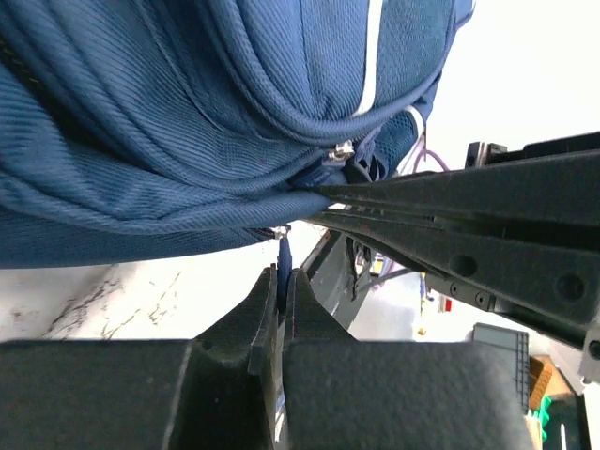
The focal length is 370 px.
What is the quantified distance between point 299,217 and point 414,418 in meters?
0.117

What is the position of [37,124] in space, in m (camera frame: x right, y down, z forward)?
(-0.054, -0.021, 0.075)

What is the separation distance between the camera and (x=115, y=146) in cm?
8.7

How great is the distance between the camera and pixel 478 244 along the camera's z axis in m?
0.126

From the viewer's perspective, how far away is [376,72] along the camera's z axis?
11.1cm

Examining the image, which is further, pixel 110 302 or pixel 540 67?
pixel 540 67

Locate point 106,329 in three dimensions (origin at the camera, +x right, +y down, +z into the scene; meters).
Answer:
(-0.083, 0.045, 0.156)

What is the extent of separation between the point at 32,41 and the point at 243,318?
72mm

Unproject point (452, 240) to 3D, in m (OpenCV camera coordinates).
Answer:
(0.055, 0.006, 0.132)

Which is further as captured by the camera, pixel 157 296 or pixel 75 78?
pixel 157 296

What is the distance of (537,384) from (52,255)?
9.996 feet

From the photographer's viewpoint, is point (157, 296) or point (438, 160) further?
point (438, 160)

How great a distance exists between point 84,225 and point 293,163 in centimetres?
6.5

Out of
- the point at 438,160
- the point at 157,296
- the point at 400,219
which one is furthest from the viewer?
the point at 438,160

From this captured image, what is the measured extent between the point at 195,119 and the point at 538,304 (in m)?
0.112

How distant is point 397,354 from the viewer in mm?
33

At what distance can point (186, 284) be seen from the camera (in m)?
0.196

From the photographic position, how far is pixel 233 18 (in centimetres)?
7.7

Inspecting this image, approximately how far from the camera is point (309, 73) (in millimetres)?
93

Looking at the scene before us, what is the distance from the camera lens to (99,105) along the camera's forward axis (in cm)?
7.8

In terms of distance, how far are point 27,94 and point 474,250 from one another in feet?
0.434

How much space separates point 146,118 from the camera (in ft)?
0.278

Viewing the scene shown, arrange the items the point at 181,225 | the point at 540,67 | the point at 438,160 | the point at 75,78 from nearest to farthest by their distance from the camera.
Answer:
the point at 75,78 → the point at 181,225 → the point at 540,67 → the point at 438,160
